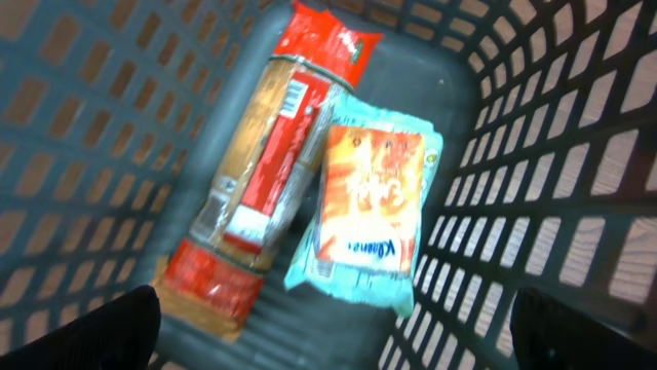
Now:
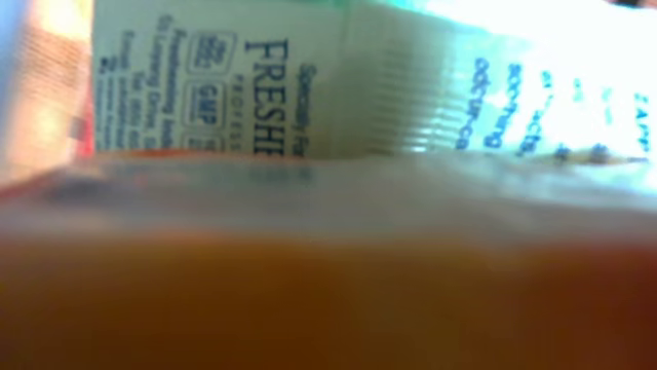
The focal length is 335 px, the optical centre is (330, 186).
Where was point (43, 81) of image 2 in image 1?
[254, 122]
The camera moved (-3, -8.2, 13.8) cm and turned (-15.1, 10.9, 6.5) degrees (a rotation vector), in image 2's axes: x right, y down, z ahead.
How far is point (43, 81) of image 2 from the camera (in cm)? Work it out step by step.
Match in image 1: (254, 122)
Lens distortion: small
Corrected for the turn = (254, 122) rotated by (15.1, -10.9, -6.5) degrees = (158, 30)
Shift in x = 158 - 43 = 115 px
Pixels from centre = 158 - 330 = -172 px
Depth = (focal length × move right - pixels from centre × move ahead) / shift = (335 × (-3) - (-172) × 13.8) / 115 = (-1005 - (-2373.6)) / 115 = 1368.6 / 115 = 11.9 cm
